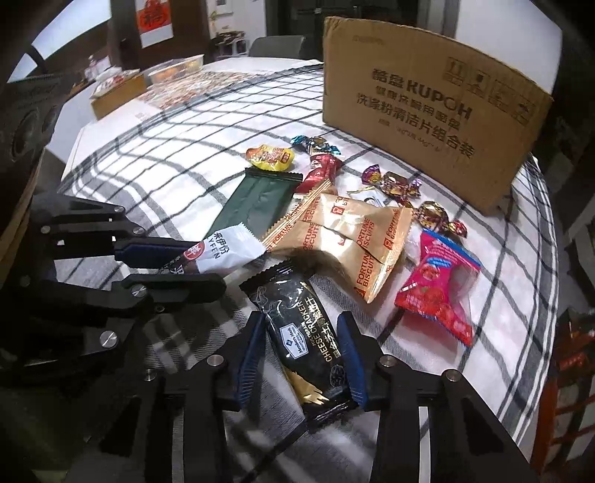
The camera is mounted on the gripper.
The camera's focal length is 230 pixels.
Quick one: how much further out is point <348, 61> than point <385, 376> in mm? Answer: Around 103 millimeters
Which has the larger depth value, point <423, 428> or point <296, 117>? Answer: Point <296, 117>
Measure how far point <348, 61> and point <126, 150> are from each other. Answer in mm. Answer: Around 368 millimeters
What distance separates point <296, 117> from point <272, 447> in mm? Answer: Around 357 millimeters
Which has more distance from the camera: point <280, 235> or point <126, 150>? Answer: Point <126, 150>
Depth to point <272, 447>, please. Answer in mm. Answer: Around 90 millimeters
